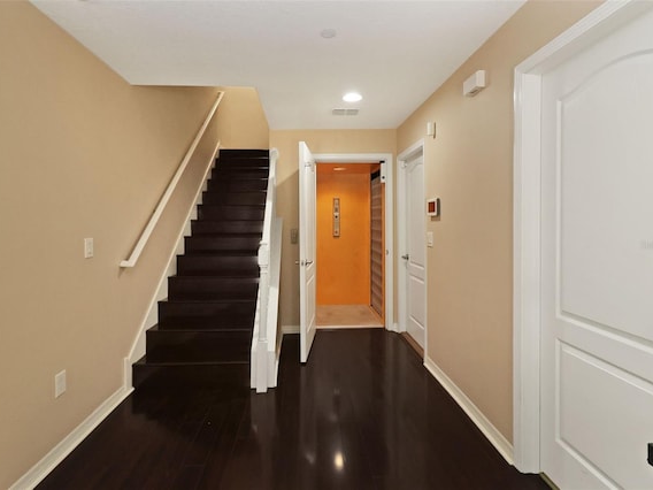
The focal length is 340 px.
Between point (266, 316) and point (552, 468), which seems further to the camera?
point (266, 316)

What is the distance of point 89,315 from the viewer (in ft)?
6.86

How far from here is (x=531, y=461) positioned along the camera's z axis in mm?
1763

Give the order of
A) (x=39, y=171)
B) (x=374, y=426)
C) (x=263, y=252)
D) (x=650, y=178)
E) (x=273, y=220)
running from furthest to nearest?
1. (x=273, y=220)
2. (x=263, y=252)
3. (x=374, y=426)
4. (x=39, y=171)
5. (x=650, y=178)

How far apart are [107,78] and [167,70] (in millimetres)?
383

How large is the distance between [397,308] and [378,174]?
1.97 metres

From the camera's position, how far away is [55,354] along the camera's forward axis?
5.92ft

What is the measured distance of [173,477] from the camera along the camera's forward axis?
65.9 inches

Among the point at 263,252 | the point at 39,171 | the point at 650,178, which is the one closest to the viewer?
the point at 650,178

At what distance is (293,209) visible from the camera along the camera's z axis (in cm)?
398

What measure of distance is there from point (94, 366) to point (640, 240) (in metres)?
2.84

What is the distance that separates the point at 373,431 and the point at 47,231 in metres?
2.14

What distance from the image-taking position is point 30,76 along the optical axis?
1.63 metres

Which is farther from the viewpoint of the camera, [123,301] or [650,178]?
[123,301]

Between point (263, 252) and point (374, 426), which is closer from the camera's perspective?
point (374, 426)

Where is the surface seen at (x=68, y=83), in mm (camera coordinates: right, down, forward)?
(-1447, -905, 1875)

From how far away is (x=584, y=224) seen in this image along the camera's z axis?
149 cm

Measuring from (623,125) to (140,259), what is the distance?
301 centimetres

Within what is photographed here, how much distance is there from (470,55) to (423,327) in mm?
2326

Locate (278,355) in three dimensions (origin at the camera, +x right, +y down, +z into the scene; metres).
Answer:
(-0.46, 1.06, 3.29)

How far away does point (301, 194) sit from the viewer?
10.2 feet

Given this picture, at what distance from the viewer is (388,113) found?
339cm

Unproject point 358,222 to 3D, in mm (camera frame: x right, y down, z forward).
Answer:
(524, -377, 5805)
